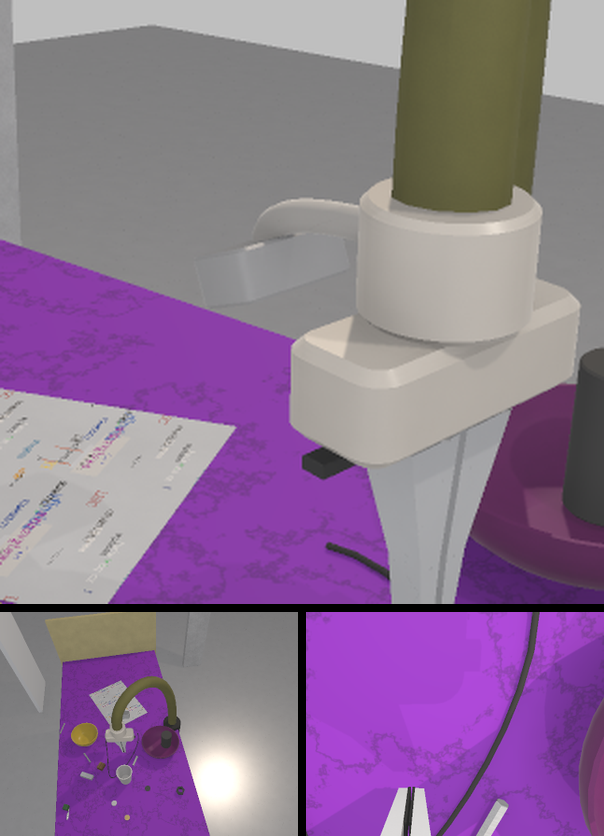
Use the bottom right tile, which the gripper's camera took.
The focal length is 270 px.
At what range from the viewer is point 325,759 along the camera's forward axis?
6.57 inches

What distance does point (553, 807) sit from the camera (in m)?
0.20

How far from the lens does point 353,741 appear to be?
165mm

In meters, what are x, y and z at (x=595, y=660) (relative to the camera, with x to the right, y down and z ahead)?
(0.079, -0.036, 0.165)

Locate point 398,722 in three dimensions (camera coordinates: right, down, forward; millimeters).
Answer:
(-35, -1, 164)

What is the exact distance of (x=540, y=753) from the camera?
183 mm

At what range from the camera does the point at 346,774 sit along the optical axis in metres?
0.17

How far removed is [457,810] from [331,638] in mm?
134

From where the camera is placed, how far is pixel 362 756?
169mm

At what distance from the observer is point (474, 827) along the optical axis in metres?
0.20

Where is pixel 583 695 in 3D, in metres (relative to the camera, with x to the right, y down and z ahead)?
(0.076, -0.017, 0.172)

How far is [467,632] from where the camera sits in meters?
0.15

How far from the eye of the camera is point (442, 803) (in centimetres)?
18.9
